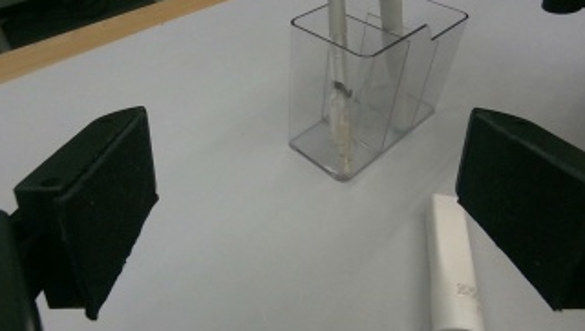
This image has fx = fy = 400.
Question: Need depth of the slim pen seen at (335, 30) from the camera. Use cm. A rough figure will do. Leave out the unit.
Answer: 26

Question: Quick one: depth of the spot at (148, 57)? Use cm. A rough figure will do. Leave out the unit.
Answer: 40

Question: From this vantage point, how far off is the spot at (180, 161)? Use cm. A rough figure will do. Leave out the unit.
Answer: 30

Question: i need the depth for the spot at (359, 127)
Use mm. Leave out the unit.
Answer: 252

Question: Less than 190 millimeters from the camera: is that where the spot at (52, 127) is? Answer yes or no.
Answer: No

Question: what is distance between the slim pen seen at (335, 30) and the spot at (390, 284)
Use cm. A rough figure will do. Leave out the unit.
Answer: 16

